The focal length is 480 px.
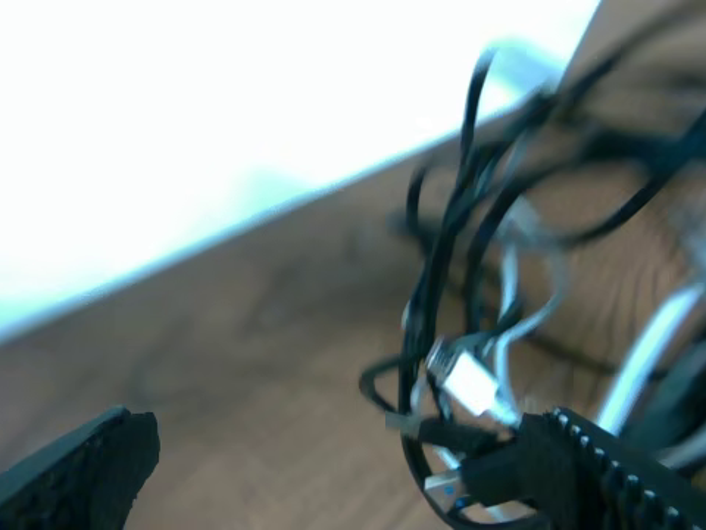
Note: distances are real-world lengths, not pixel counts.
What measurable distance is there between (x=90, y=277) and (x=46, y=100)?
163mm

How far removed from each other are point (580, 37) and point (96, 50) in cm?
74.0

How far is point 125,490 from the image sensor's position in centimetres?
9.4

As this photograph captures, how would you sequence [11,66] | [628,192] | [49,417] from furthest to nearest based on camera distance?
[628,192]
[49,417]
[11,66]

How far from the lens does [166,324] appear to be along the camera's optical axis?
0.411 metres

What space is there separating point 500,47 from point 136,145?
1.573 ft

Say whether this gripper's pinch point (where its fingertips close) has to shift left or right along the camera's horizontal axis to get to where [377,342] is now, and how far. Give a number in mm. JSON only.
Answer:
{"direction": "right", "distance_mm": 25}

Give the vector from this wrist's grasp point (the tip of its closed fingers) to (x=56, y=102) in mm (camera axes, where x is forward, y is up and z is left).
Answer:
(194, 135, 181)

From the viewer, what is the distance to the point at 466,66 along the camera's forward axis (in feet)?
1.938

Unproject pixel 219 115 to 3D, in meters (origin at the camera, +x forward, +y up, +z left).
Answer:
(0.382, 0.120, 0.107)

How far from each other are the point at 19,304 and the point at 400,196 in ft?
1.305

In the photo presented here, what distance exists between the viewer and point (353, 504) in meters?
0.345

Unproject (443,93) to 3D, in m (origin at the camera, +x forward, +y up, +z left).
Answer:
(0.592, 0.212, -0.111)

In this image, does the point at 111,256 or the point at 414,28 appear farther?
the point at 414,28

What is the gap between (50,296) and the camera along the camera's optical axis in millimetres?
383

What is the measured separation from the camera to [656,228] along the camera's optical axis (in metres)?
0.623

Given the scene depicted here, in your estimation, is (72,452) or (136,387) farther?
(136,387)

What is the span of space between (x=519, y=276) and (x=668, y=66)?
1.451ft

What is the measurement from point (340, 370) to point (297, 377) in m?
0.038

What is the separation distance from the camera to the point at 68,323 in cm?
39.5

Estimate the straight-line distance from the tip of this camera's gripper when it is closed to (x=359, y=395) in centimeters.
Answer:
31.6

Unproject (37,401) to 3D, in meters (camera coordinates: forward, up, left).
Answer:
(0.349, -0.102, 0.237)

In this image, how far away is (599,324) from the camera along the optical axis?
499mm

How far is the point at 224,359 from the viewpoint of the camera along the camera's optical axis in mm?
399

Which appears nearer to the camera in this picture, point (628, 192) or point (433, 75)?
point (433, 75)

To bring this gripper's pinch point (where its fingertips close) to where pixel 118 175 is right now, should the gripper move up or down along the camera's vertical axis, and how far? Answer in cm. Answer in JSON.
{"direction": "up", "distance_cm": 10.1}

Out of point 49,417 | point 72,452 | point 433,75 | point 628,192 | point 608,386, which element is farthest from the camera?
point 628,192
